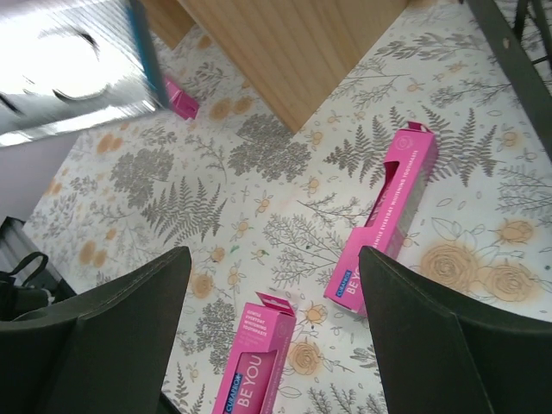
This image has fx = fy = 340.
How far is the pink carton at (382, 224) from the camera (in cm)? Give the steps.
Real size ≈ 16.3 cm
Edge pixels: (345, 307), (426, 127)
Size in pixels = √((426 - 345)² + (307 - 127)²) = 197 px
Distance = focal length · real size / size in pixels = 340 · 16.3 / 197 = 28.1 cm
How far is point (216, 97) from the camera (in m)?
0.509
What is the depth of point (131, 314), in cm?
9.0
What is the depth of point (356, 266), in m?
0.266
